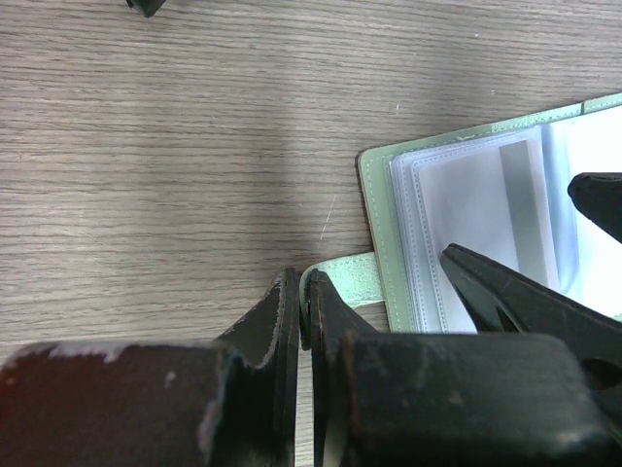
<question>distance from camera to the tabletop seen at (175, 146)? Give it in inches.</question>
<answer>5.4</answer>
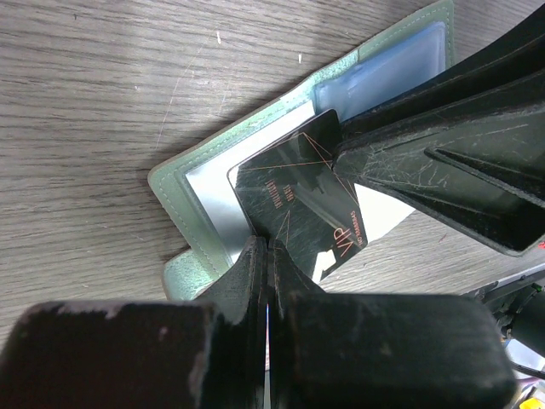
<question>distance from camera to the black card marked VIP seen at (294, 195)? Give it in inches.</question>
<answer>5.8</answer>
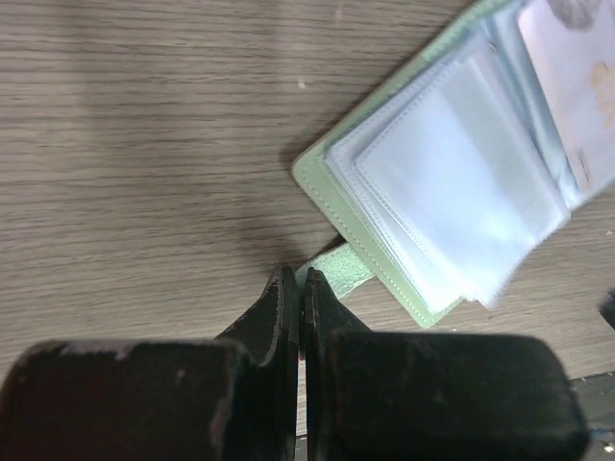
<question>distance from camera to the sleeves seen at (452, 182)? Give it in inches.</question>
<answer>5.5</answer>
